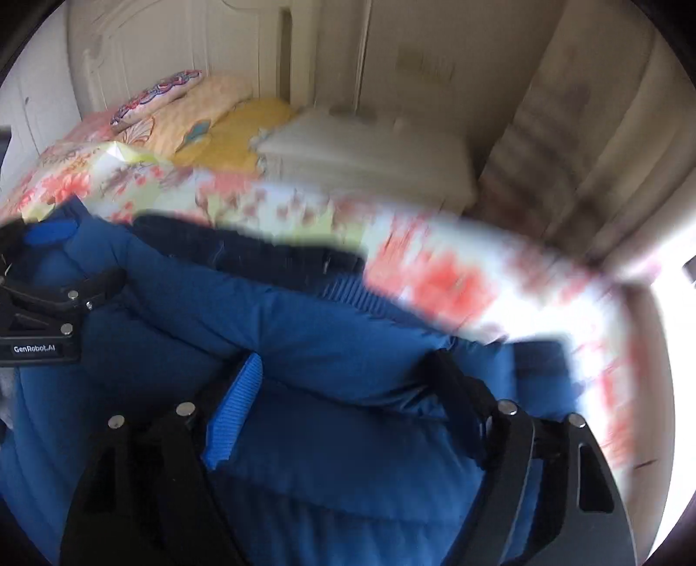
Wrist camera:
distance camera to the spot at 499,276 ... 0.218 m
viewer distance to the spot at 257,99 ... 0.733 m
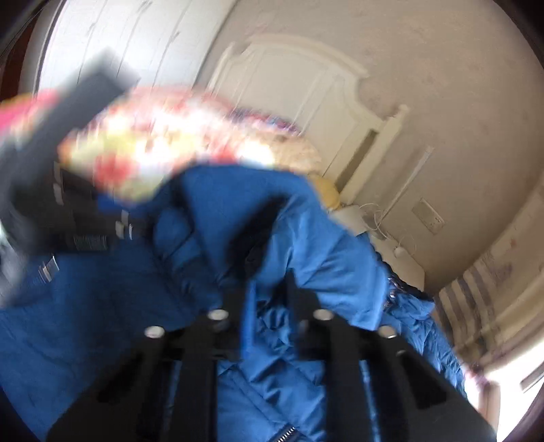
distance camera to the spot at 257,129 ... 0.819 m
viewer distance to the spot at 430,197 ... 0.741 m
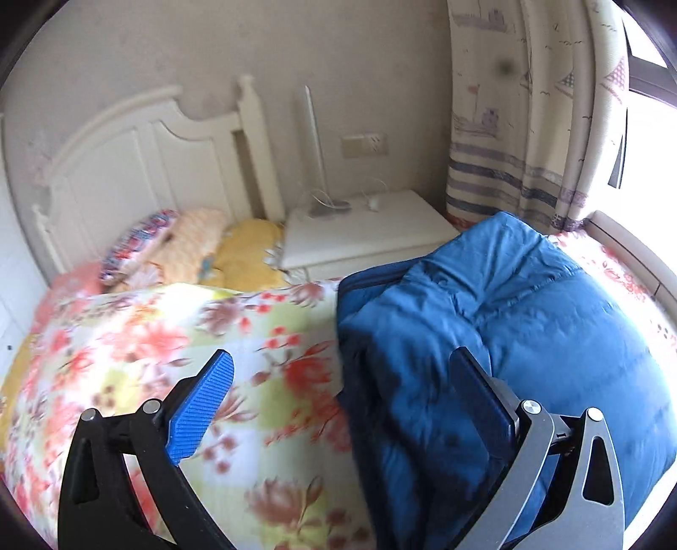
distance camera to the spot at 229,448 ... 0.183 m
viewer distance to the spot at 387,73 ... 0.714 m
